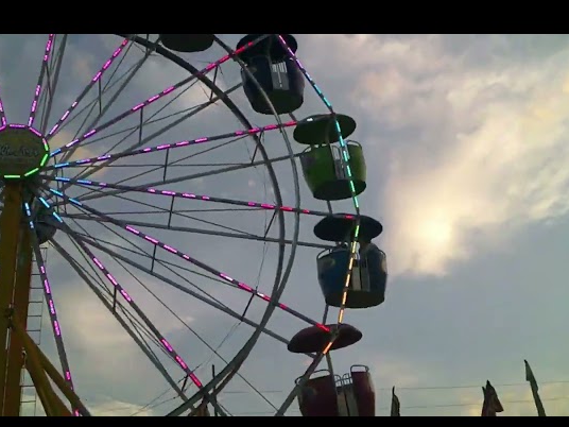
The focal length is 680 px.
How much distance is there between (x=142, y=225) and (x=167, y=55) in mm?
4054

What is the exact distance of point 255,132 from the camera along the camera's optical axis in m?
15.6

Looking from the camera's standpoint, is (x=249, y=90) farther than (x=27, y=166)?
Yes

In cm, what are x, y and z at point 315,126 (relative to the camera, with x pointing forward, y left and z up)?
(1772, -82, 225)

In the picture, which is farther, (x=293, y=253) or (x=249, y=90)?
(x=249, y=90)

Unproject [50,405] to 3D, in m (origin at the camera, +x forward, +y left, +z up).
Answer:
(10.21, 3.55, -2.90)

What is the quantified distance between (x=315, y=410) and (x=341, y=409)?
664mm

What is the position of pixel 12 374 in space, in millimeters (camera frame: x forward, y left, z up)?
(12039, 4860, -2871)

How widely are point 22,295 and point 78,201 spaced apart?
2.35 metres

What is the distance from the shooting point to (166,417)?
9.70ft

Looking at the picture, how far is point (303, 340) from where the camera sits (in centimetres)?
1529

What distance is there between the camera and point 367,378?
17576 millimetres

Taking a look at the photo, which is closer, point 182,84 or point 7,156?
point 7,156

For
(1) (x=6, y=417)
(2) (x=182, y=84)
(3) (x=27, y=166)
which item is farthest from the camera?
(2) (x=182, y=84)

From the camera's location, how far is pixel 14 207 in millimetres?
12426

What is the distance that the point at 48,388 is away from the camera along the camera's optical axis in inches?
408

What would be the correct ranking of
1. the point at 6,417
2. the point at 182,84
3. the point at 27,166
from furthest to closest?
1. the point at 182,84
2. the point at 27,166
3. the point at 6,417

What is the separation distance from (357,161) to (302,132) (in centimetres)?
184

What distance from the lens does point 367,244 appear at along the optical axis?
16527mm

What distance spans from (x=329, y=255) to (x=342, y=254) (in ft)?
1.14

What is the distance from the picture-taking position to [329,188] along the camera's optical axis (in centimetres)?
1697

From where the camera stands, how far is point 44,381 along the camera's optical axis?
1036 centimetres

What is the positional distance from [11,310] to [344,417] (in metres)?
8.58
